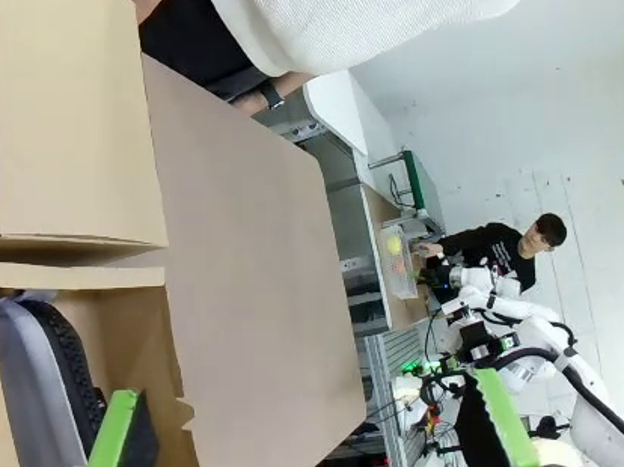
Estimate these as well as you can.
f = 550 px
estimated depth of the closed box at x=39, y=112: 33 centimetres
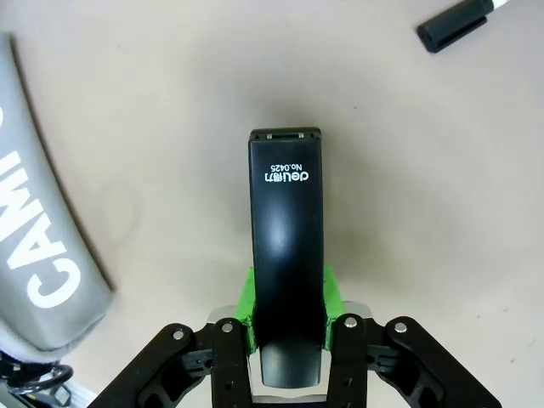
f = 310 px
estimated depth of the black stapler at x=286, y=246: 11 centimetres
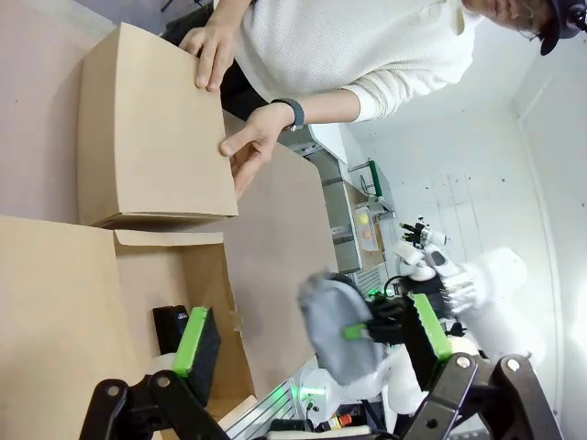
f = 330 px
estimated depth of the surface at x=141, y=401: 8 centimetres
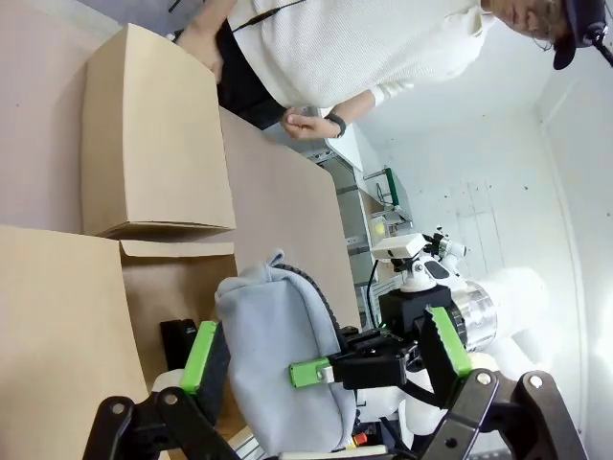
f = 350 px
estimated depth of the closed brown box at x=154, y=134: 34 centimetres
